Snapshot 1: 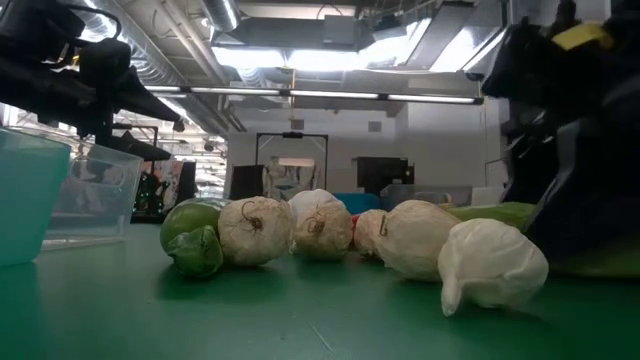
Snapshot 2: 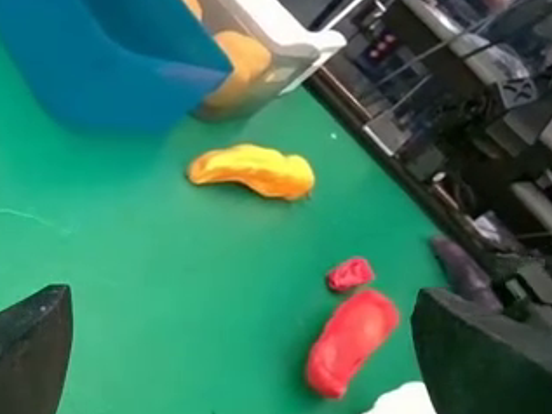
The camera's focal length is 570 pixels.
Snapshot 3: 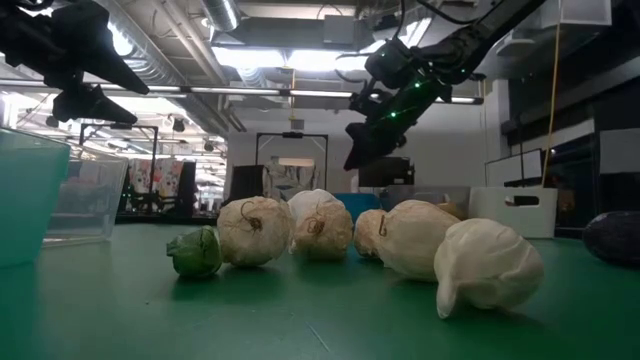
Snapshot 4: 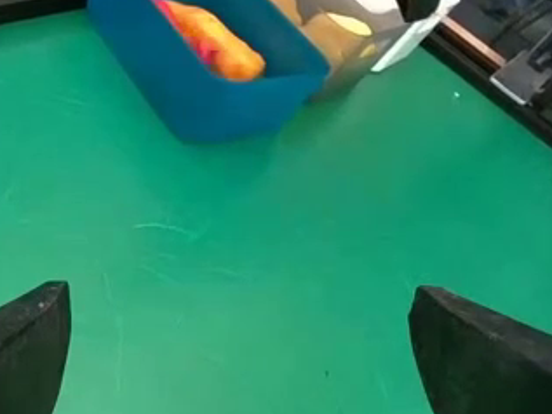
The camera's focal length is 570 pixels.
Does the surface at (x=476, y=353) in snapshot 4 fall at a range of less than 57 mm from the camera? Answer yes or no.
no

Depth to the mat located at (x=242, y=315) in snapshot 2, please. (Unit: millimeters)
334

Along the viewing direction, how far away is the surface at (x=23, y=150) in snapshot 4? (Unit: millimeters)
331

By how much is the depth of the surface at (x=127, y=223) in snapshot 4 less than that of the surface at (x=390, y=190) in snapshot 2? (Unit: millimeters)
363

